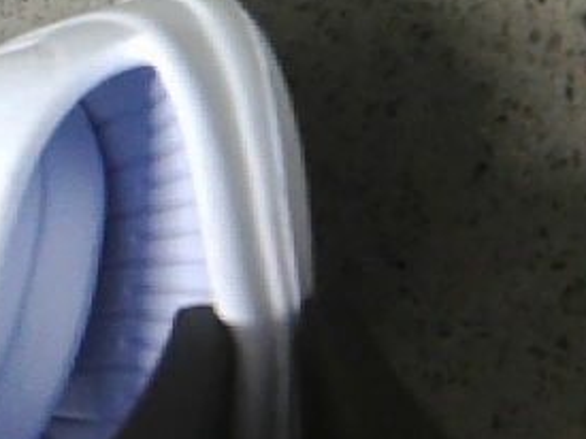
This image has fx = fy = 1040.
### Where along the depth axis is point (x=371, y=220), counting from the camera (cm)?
17.9 cm

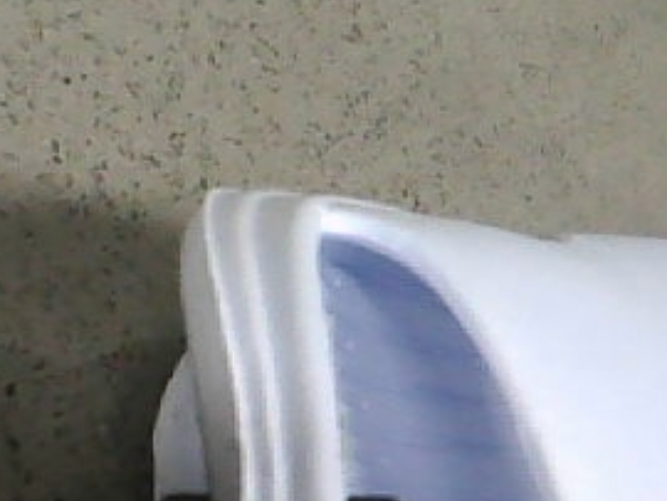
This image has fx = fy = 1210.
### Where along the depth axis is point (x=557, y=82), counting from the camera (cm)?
43.6 cm

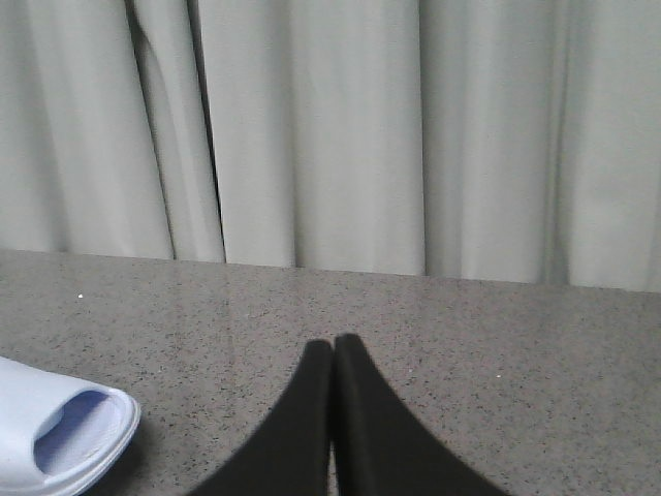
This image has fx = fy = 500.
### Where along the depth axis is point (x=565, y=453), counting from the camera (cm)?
34.7 cm

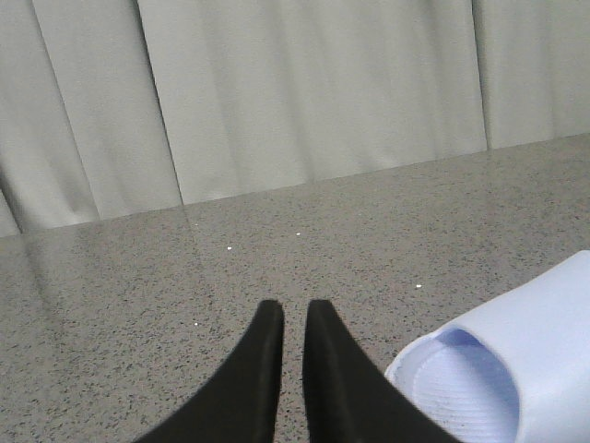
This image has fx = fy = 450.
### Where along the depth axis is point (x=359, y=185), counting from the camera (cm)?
59.2 cm

